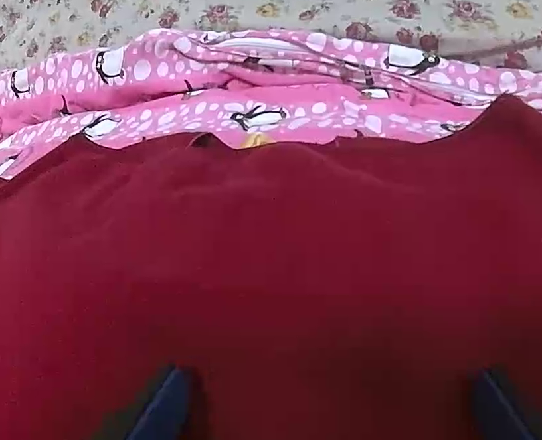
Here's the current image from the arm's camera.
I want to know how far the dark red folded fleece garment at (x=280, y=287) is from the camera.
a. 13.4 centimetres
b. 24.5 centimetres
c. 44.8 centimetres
a

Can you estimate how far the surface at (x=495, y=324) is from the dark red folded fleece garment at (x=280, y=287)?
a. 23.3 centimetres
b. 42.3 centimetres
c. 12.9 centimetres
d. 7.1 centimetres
d

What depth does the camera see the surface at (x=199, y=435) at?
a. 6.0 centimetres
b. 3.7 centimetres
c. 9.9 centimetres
c

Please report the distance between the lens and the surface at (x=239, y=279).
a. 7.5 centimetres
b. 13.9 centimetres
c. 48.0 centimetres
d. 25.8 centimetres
b

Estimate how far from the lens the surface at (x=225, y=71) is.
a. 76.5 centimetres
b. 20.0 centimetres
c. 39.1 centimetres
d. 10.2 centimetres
c

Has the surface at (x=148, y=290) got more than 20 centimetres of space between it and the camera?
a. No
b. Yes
a

